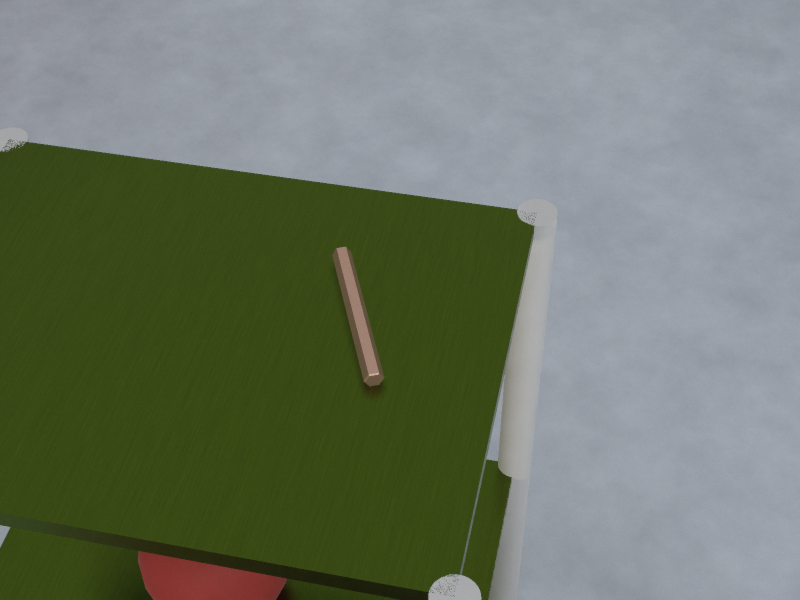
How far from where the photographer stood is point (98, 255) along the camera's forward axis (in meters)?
0.637

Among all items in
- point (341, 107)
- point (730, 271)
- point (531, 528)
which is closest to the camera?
point (531, 528)

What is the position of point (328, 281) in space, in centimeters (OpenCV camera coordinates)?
(-3.4, -0.9, 62.4)

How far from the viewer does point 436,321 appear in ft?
1.984

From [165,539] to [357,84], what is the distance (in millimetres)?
976

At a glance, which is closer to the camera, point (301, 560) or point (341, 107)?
point (301, 560)

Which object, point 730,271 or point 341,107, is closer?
point 730,271

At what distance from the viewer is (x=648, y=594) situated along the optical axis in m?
0.989

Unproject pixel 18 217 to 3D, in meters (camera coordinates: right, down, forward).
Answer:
(-0.191, -0.041, 0.657)

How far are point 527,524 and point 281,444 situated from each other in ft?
1.689

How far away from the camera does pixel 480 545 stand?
76.4cm

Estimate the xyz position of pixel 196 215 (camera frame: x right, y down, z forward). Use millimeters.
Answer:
(-102, -42, 657)

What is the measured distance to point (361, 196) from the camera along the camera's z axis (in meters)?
0.666

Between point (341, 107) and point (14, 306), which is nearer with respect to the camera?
point (14, 306)

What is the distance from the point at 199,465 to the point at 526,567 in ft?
1.677

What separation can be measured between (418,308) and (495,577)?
0.333 meters

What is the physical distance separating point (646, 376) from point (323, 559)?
0.672m

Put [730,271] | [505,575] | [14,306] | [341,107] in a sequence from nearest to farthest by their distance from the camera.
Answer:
[14,306]
[505,575]
[730,271]
[341,107]

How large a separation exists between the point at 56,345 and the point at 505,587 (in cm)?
40.9

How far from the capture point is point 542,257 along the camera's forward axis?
666 millimetres

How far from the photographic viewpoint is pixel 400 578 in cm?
50.9

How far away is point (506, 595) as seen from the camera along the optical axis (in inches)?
35.23

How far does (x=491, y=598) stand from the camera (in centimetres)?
90.5
